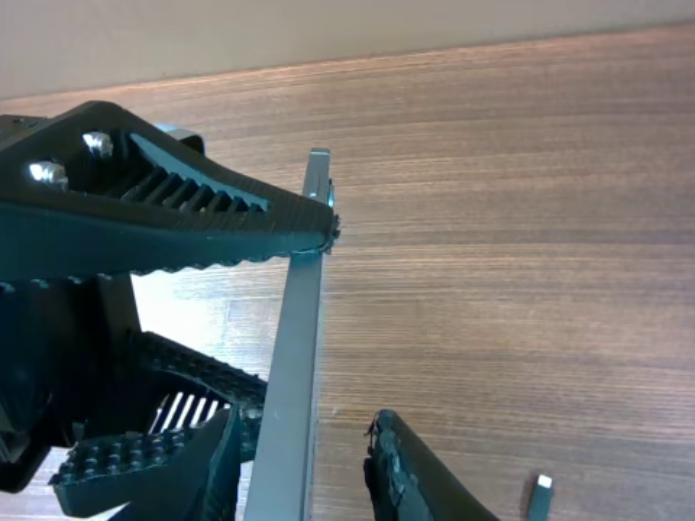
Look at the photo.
Question: The spot at pixel column 484, row 479 — depth in meters? Answer in JSON.
Answer: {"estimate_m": 0.345}

Question: The spot at pixel column 679, row 151 — depth in meters? Answer in JSON.
Answer: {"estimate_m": 0.431}

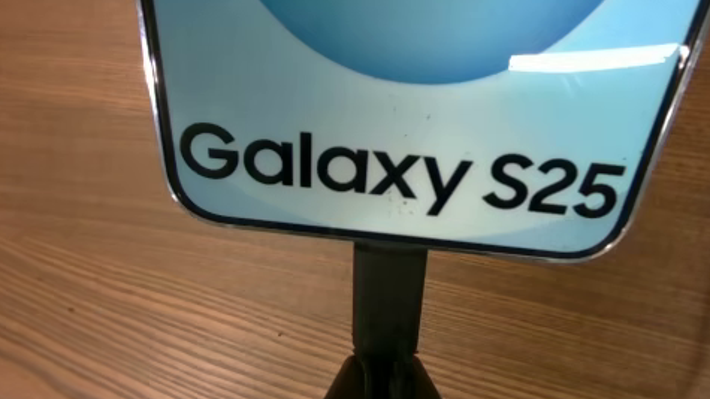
Question: The spot at pixel column 334, row 223 — depth in meters? Answer in JSON.
Answer: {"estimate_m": 0.067}

Question: The spot at pixel column 162, row 275 — depth in meters? Answer in JSON.
Answer: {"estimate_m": 0.376}

